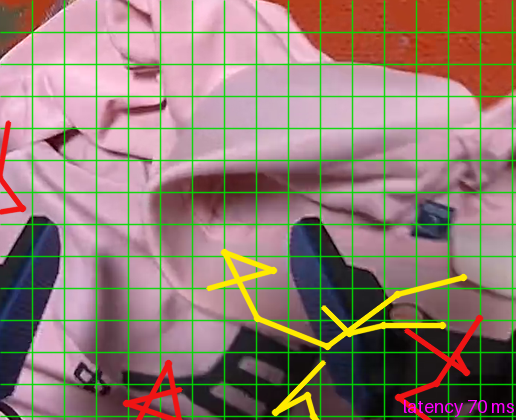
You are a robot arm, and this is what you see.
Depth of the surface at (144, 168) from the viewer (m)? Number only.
0.176
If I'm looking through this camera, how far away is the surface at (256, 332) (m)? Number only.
0.147
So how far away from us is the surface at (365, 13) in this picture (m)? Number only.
0.172
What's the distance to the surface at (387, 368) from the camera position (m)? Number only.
0.079
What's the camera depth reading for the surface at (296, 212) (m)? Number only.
0.155
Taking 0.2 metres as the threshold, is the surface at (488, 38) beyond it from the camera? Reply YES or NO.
NO
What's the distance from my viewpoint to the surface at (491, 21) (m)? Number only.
0.158
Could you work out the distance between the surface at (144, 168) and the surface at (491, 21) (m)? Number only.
0.154
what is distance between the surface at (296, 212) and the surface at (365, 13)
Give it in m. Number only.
0.088
